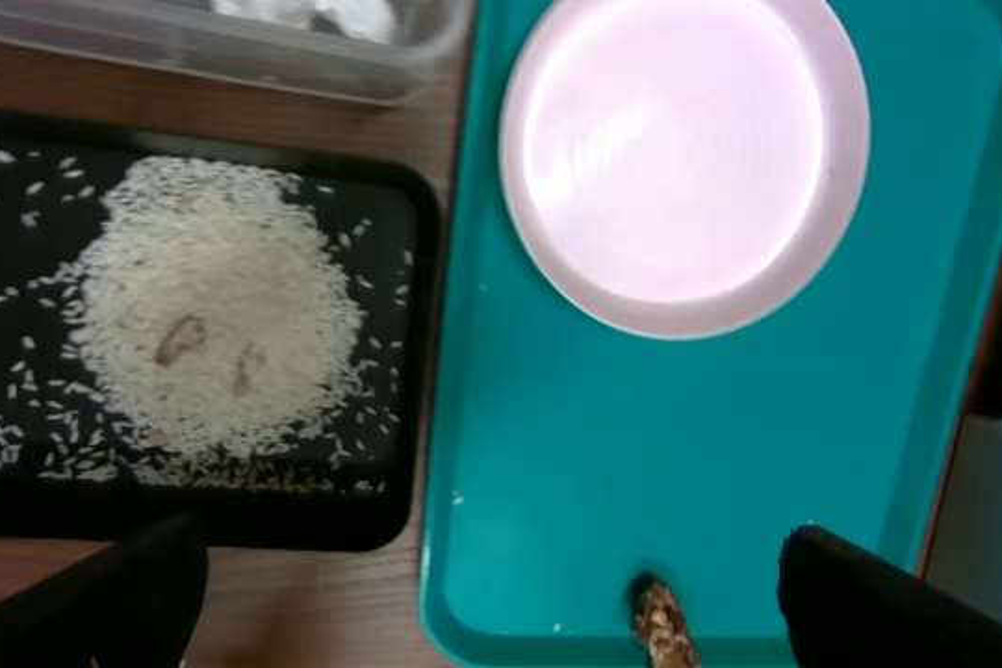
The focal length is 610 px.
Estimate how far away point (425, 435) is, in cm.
32.1
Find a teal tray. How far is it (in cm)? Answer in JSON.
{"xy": [635, 453], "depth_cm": 34.3}
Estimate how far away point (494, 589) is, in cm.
35.0
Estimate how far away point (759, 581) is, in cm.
37.3
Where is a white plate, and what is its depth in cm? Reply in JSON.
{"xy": [685, 112], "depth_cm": 30.3}
